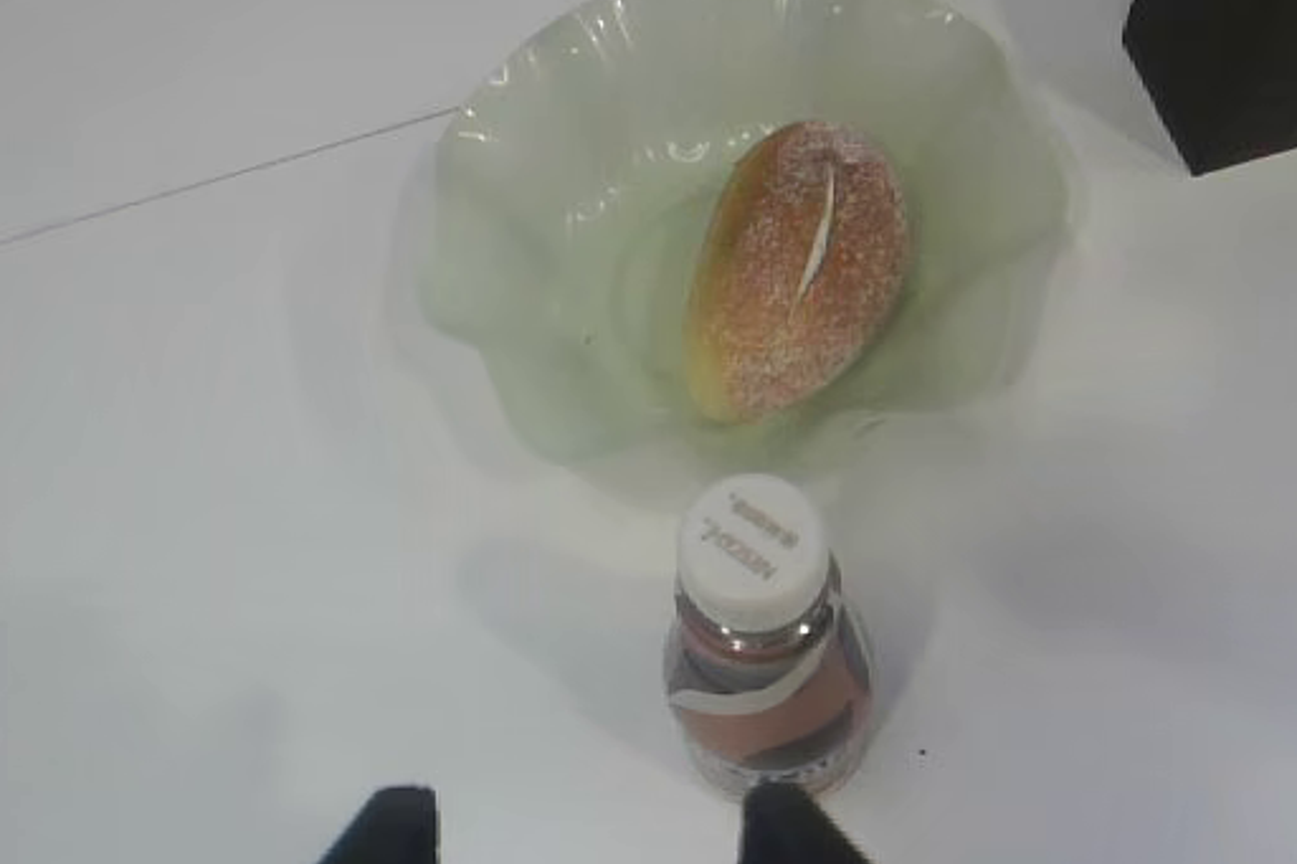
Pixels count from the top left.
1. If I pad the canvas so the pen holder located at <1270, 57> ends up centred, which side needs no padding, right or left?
Left
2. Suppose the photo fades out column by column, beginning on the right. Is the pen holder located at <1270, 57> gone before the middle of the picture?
Yes
